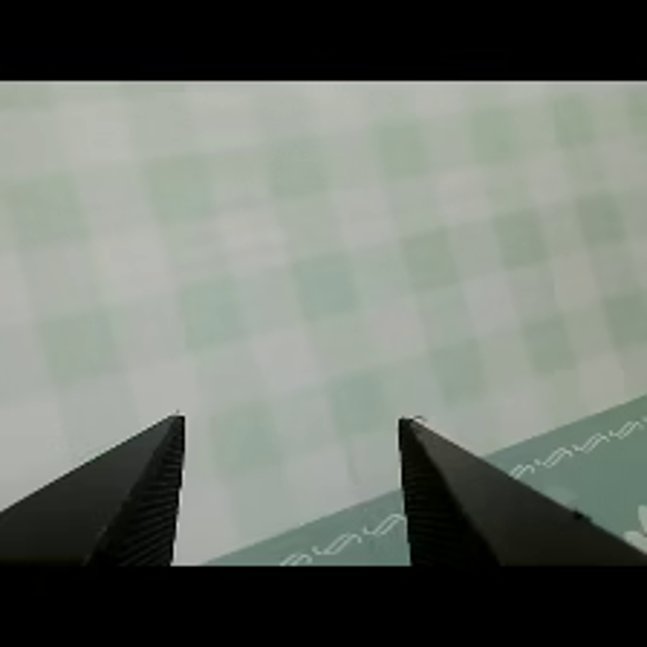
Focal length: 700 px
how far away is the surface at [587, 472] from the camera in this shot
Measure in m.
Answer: About 0.499 m.
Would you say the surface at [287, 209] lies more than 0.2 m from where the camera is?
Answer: Yes.
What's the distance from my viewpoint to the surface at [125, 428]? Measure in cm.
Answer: About 39.1 cm.
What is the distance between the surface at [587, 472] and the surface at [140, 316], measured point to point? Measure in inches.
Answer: About 13.1 in.
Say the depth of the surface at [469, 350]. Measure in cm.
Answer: About 47.5 cm.
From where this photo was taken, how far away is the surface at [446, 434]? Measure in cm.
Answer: About 46.2 cm.
